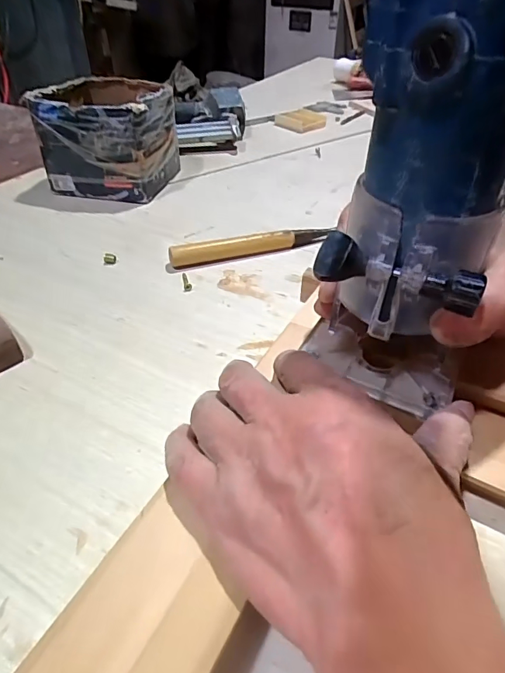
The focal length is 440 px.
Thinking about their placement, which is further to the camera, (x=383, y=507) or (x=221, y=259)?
(x=221, y=259)

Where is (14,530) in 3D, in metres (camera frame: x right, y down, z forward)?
(-0.130, 0.106, 0.241)

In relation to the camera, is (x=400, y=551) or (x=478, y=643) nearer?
(x=478, y=643)

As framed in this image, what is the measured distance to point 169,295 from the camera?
406 millimetres

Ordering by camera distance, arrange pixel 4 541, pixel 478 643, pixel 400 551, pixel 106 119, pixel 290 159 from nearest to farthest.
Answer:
1. pixel 478 643
2. pixel 400 551
3. pixel 4 541
4. pixel 106 119
5. pixel 290 159

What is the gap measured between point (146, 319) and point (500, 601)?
305mm

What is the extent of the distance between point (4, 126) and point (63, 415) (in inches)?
28.77

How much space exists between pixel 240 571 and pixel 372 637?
57mm

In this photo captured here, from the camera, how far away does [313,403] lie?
7.05 inches

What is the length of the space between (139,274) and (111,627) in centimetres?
32.0

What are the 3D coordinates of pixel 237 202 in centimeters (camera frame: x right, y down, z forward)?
(-2.0, -17.0, 56.0)

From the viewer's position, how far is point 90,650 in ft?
0.53

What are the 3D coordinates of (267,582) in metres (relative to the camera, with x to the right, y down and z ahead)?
(0.006, 0.092, 0.165)

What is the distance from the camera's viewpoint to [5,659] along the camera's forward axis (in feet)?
0.64

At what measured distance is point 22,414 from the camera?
0.984 ft

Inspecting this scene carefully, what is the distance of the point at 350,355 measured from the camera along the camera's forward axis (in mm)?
268

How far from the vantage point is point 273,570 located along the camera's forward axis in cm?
16.5

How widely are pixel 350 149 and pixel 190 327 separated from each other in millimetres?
509

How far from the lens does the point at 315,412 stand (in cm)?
17.6

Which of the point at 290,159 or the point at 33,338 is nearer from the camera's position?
the point at 33,338

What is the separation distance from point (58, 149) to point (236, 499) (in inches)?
19.74

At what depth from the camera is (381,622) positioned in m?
0.13

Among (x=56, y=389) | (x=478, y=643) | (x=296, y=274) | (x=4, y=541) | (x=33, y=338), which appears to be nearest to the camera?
(x=478, y=643)
